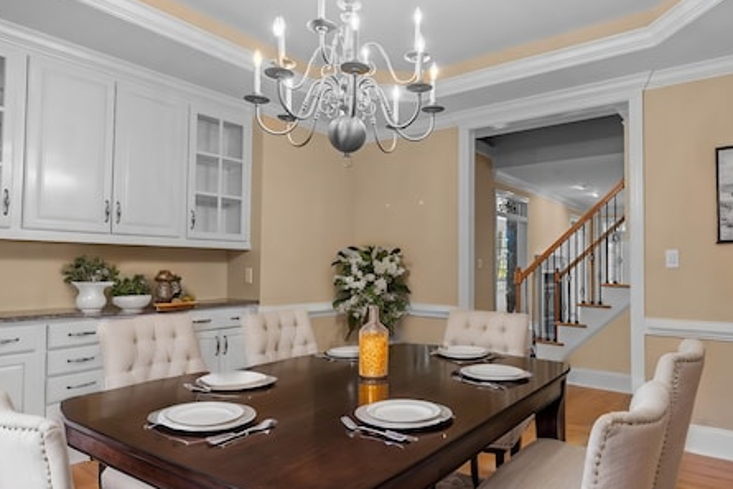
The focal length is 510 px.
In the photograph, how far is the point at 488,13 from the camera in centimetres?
303

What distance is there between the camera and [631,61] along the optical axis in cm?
316

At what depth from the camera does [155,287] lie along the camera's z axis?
3.90 meters

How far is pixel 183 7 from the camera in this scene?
122 inches

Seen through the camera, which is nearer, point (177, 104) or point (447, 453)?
point (447, 453)

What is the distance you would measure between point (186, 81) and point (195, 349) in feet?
7.24

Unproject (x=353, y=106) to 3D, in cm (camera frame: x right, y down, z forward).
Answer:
(-5, -56, 211)

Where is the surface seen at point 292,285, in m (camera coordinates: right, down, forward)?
(-0.62, 0.36, 4.47)

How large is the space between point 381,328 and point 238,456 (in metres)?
0.86

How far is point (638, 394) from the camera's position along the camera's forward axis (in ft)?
3.64

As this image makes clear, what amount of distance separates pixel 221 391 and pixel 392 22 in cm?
240

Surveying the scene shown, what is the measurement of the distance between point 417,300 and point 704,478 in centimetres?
249

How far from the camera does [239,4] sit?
3030 mm

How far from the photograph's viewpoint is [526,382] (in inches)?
73.6

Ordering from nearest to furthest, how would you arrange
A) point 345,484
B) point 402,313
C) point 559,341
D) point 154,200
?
1. point 345,484
2. point 154,200
3. point 402,313
4. point 559,341

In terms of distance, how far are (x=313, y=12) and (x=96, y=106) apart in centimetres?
151

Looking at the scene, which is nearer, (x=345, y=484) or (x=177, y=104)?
(x=345, y=484)

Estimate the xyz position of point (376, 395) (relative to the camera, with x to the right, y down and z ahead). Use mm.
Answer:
(38, 513, 1719)

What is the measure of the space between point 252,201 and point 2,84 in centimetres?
175

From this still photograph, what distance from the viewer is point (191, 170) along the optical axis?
389cm

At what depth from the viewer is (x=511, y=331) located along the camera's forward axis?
2647 millimetres

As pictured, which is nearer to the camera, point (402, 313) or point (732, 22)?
point (732, 22)

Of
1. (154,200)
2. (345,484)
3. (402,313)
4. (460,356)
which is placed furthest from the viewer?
(402,313)
